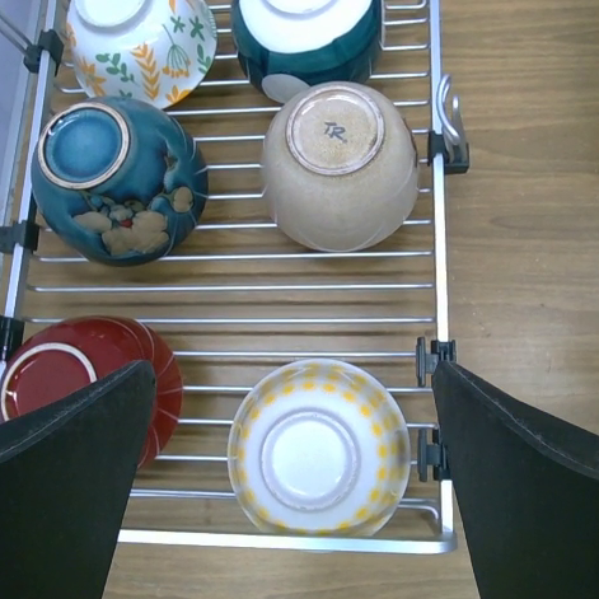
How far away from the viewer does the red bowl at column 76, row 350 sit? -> Approx. 293 millimetres
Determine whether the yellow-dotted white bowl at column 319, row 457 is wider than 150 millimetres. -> No
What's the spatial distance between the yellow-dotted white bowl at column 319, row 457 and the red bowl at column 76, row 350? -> Approx. 155 millimetres
